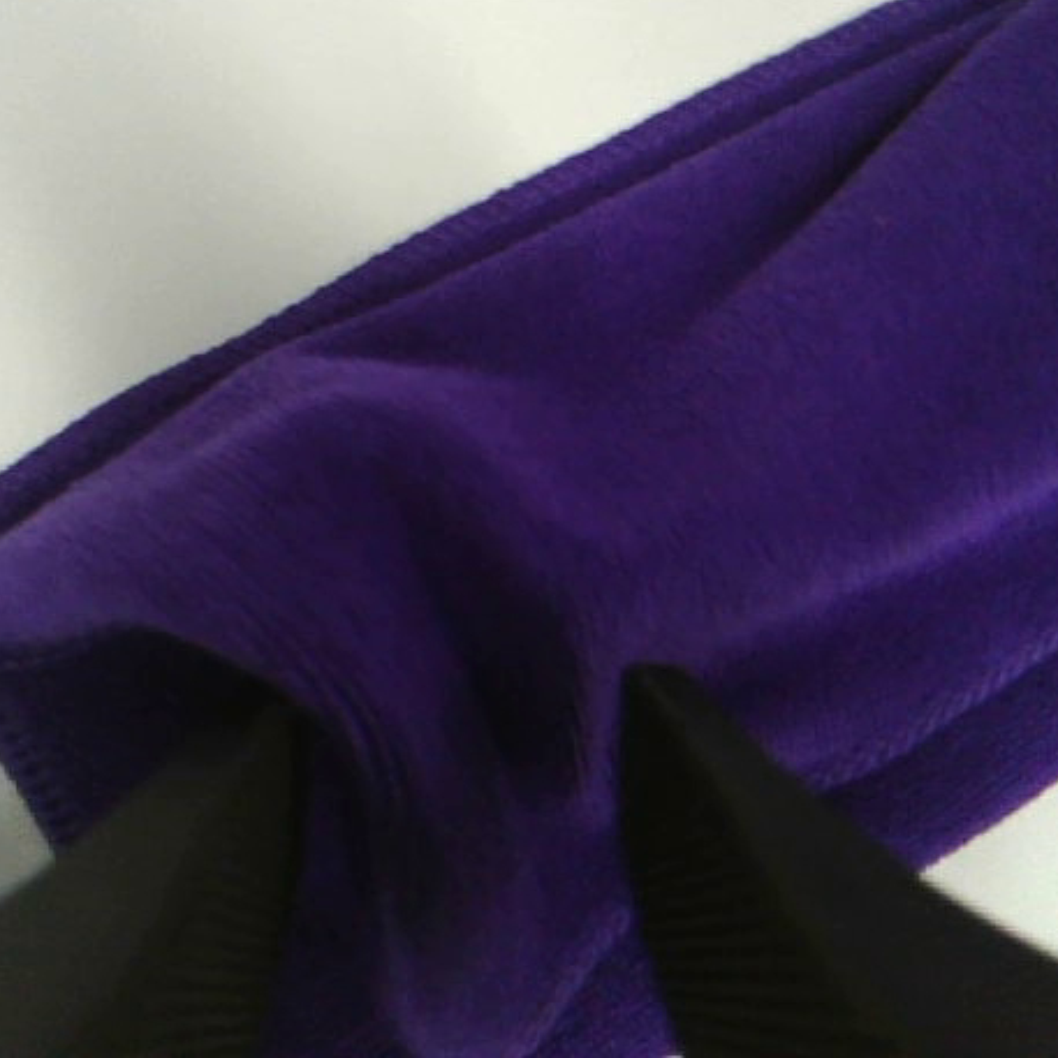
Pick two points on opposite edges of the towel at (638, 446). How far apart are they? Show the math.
True size ≈ 9.1 cm
Opposite edges: (502, 193), (825, 792)
Size in the image = √((825 − 502)² + (792 − 193)²) = 681 px
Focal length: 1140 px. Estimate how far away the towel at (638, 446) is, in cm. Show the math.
Depth = focal length × true size ÷ size in the image = 1140 × 9.1 ÷ 681 = 15.2 cm
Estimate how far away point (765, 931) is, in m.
0.08
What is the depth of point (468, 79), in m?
0.18
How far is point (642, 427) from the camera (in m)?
0.15
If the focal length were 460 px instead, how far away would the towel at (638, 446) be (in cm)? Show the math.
Depth = focal length × true size ÷ size in the image = 460 × 9.1 ÷ 681 = 6.1 cm
